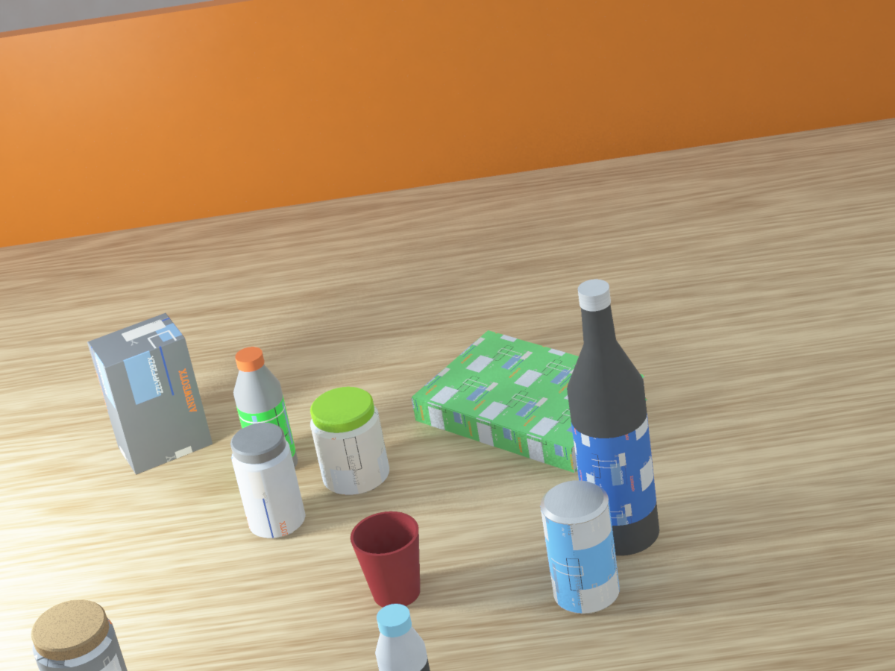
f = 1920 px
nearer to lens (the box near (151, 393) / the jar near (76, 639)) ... the jar
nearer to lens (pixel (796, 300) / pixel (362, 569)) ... pixel (362, 569)
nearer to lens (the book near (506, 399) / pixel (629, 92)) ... the book near (506, 399)
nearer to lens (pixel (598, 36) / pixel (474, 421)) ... pixel (474, 421)
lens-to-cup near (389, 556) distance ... 189 centimeters
